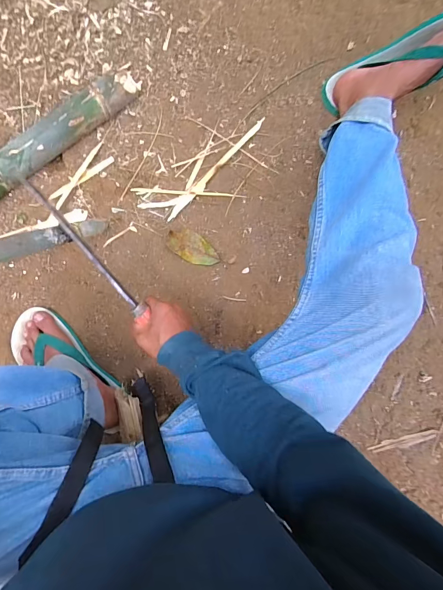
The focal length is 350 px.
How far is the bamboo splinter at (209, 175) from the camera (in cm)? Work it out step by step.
Edges: (169, 215), (260, 129)
True span ~ 23.3 cm
Span in pixels = sqrt((260 - 169)**2 + (215 - 129)**2) = 125 px
Distance from the camera = focal length * true span / span in pixels = 350 * 23.3 / 125 = 65.2 cm
